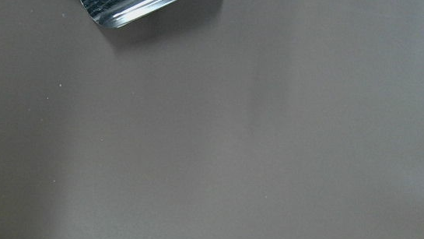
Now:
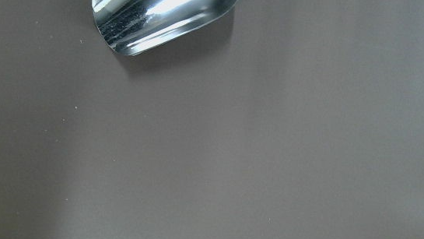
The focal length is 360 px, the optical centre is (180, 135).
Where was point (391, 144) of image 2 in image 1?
[392, 115]
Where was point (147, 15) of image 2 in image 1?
out of view
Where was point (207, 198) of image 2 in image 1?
[201, 176]
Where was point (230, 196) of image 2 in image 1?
[226, 173]
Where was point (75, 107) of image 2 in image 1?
[60, 86]
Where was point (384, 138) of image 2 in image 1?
[384, 108]
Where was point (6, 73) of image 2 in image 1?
out of view
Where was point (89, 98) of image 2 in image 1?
[75, 75]
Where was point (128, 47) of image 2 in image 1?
[113, 19]
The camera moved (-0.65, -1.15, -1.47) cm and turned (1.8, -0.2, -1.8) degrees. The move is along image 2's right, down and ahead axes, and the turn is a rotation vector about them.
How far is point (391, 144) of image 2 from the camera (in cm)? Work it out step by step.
In image 1: (392, 115)
Lens distortion: small
With the camera's turn undone = (392, 115) rotated by (-1.8, 0.2, 1.8) degrees = (394, 133)
Shift in y = 133 − 144 = -11 px
Pixels from centre = 133 − 135 = -2 px
Depth = (focal length × move down − pixels from centre × move ahead) / shift = (360 × (-1.15) − (-2) × (-1.47)) / (-11) = (-414 − 2.94) / (-11) = -416.94 / (-11) = 37.9 cm
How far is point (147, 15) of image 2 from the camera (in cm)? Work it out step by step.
In image 1: out of view, so can't triangulate
Estimated depth ≈ 32.8 cm
